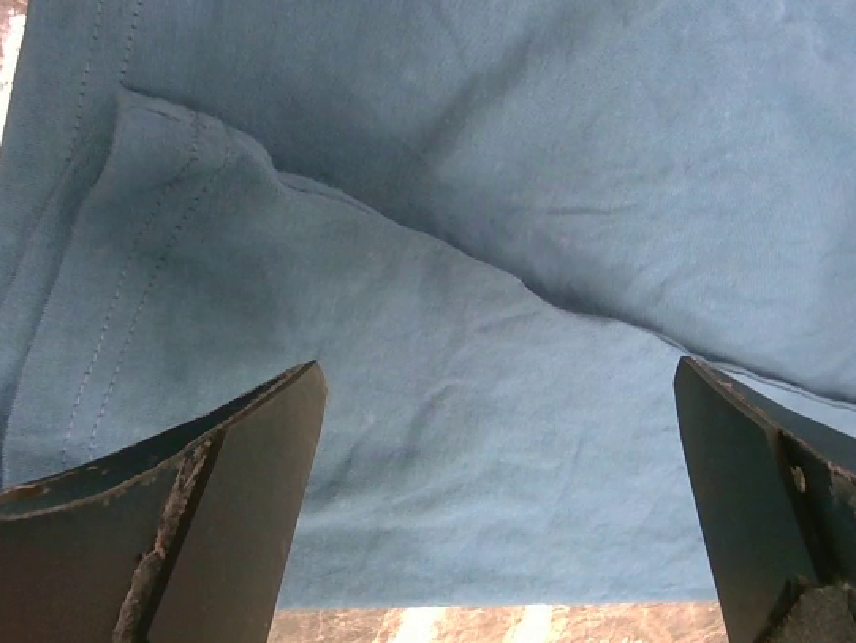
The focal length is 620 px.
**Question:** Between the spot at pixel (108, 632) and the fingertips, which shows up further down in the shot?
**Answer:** the spot at pixel (108, 632)

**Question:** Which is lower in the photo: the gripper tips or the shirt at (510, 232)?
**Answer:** the gripper tips

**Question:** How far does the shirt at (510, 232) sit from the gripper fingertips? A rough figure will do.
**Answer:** 6 centimeters

